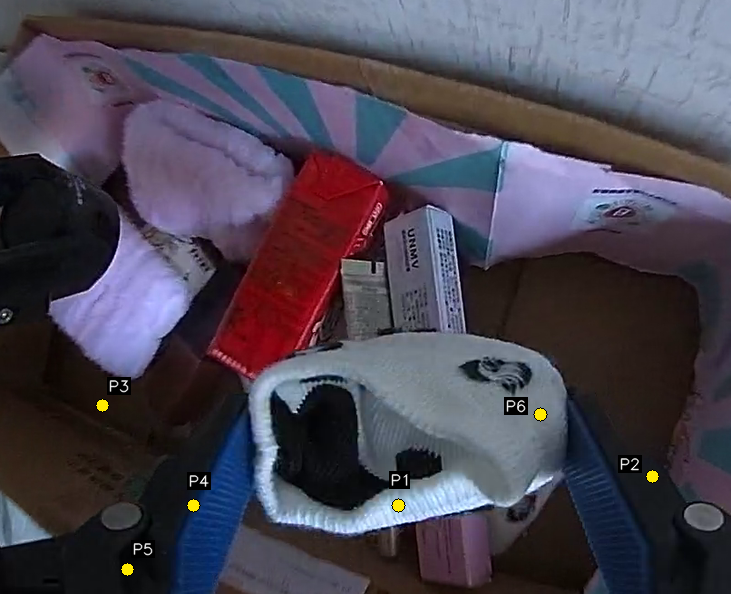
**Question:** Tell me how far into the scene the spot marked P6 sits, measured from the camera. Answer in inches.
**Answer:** 4.2 inches

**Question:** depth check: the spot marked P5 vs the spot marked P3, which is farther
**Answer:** the spot marked P3

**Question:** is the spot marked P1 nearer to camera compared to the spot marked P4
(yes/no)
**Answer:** no

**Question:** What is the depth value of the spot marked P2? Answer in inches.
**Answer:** 3.2 inches

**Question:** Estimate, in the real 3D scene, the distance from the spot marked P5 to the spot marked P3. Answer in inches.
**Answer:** 10.5 inches

